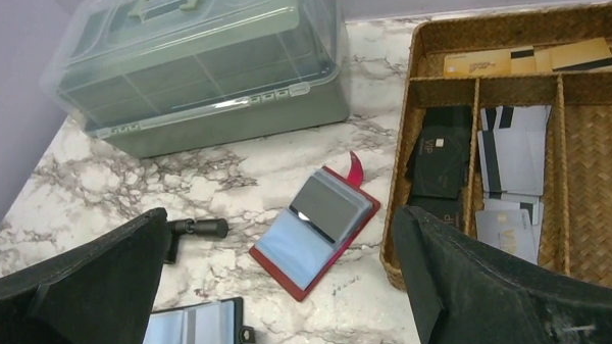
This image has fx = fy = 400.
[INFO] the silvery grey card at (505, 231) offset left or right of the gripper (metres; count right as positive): 0.231
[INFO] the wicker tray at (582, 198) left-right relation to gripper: right
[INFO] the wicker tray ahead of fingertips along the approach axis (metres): 0.163
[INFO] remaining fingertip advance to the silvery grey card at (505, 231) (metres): 0.140
